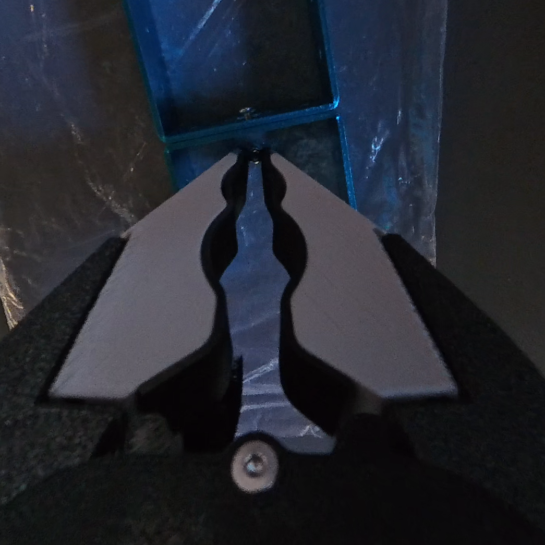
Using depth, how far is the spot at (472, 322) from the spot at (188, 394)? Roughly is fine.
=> 5 cm.
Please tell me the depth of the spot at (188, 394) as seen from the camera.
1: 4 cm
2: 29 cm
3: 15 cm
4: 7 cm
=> 4: 7 cm
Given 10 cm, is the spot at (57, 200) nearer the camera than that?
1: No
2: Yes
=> 1: No
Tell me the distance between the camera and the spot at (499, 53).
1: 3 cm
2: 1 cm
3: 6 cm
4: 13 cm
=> 4: 13 cm
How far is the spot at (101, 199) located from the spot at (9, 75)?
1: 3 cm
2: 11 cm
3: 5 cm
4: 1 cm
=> 3: 5 cm
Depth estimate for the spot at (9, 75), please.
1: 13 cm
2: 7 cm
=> 1: 13 cm
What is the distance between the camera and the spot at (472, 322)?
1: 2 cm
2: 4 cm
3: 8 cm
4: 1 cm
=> 3: 8 cm
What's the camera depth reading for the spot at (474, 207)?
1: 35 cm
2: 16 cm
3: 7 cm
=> 2: 16 cm
